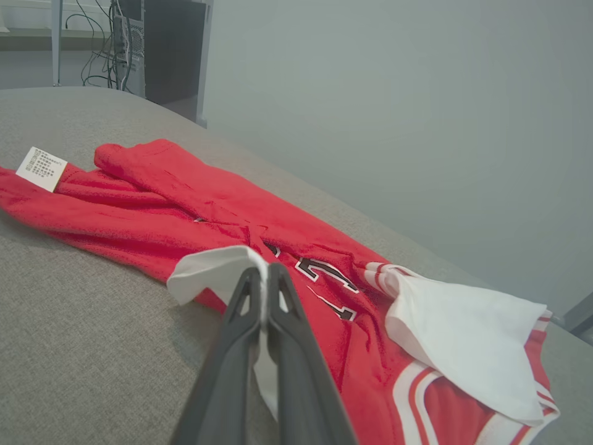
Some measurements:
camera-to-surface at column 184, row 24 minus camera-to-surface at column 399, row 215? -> 46.8 cm
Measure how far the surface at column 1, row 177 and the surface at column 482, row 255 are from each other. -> 69.7 cm
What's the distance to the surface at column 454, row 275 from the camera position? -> 34.1 cm
